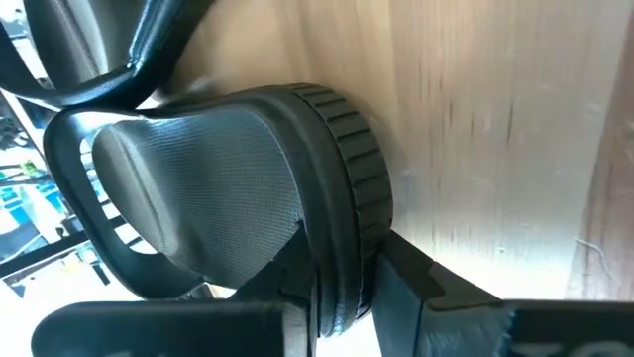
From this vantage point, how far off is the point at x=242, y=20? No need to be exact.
11 cm
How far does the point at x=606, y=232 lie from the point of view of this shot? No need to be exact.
7 cm
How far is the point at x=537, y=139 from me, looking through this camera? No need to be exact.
7 cm
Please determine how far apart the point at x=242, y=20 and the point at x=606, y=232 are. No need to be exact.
12 cm
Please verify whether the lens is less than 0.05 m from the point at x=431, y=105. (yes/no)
No
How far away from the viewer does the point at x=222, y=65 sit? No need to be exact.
13 cm
